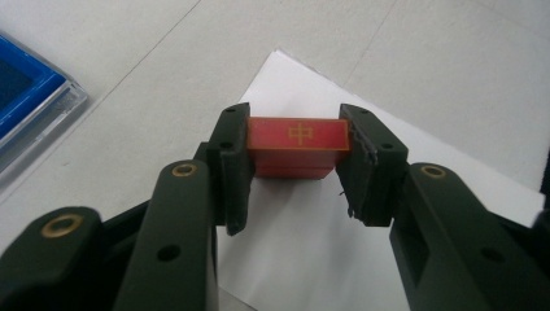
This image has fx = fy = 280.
Euclidean distance the spot at column 25, row 187 to the red stamp at column 297, row 147 (centimeters) ... 11.2
the spot at column 25, row 187 camera distance (centimeters) ... 11.4
the red stamp at column 297, row 147 depth estimate (centimeters) ... 9.8
the spot at column 518, row 206 distance to camera (centimeters) ... 13.0
the spot at column 57, row 65 depth estimate (centimeters) ... 13.2
the spot at column 118, row 43 depth (centimeters) ... 13.9
the spot at column 218, row 77 depth (centimeters) ... 13.8
the spot at column 177, row 187 depth value (centimeters) ... 7.1
